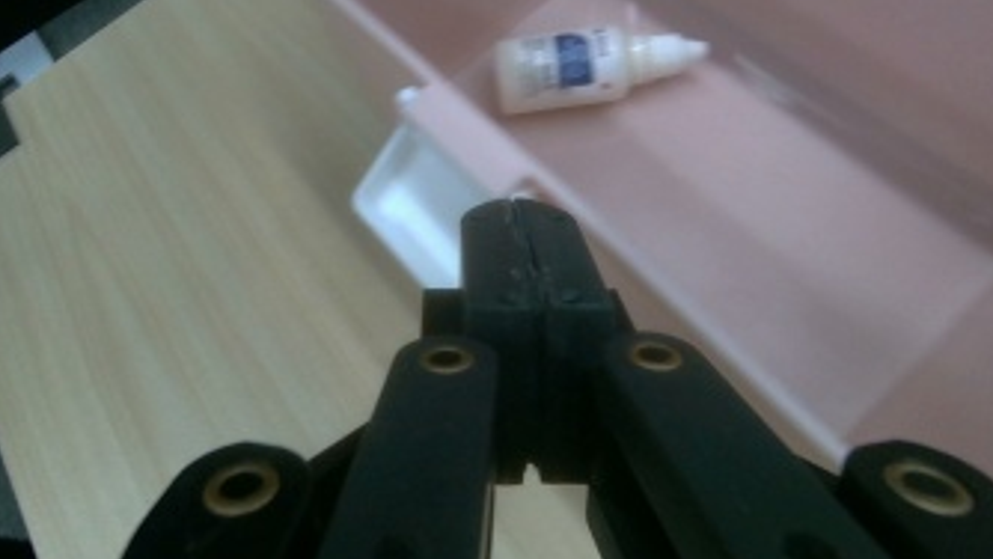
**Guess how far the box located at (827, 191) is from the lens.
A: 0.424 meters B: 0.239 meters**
B

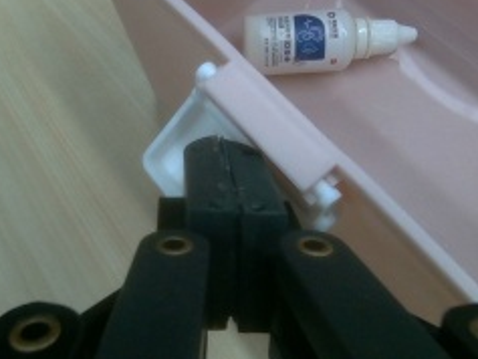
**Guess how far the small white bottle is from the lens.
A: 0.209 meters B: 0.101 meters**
A

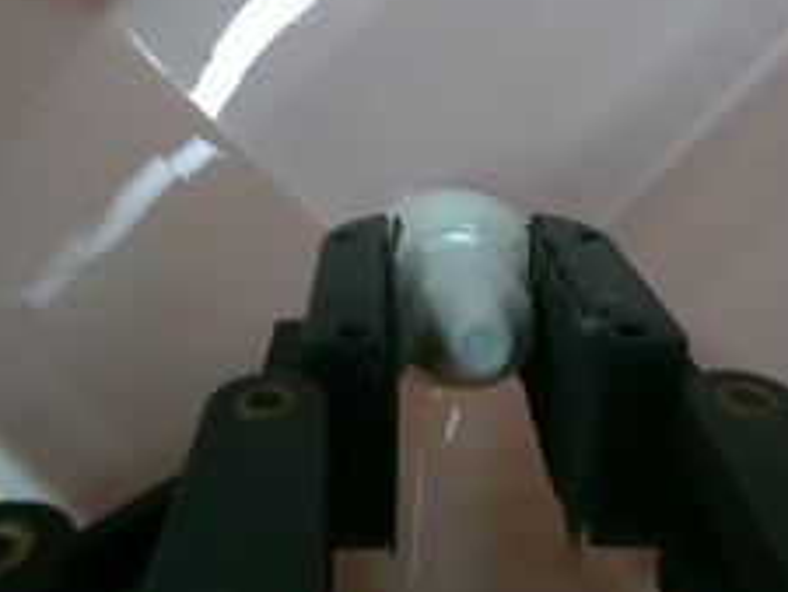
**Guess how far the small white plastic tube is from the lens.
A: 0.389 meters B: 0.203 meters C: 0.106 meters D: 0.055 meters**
C

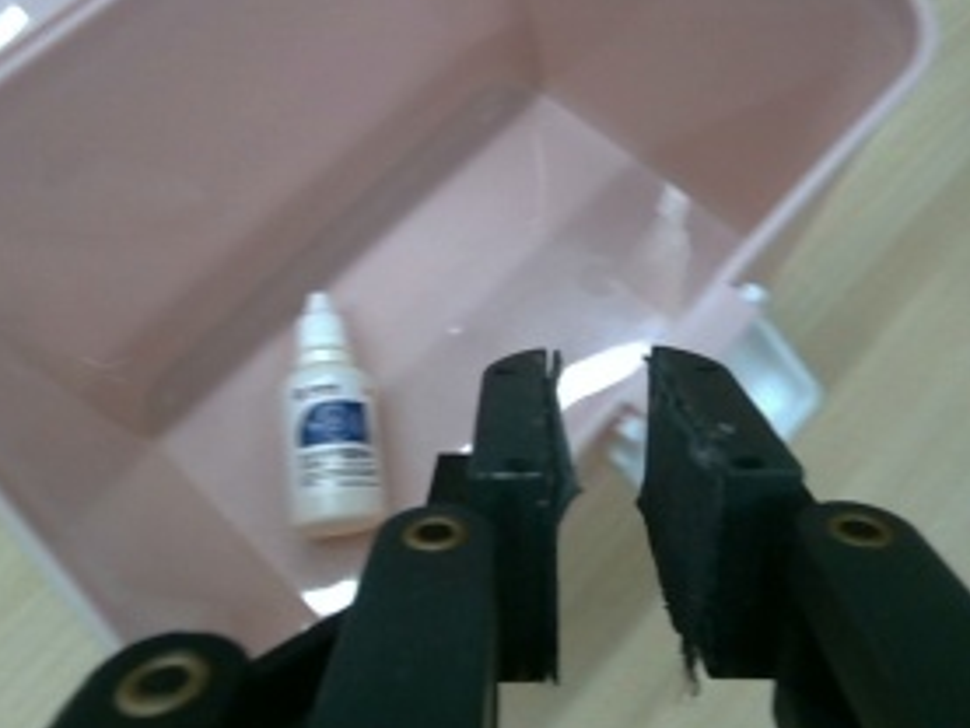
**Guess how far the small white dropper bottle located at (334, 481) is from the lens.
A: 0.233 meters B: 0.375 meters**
A

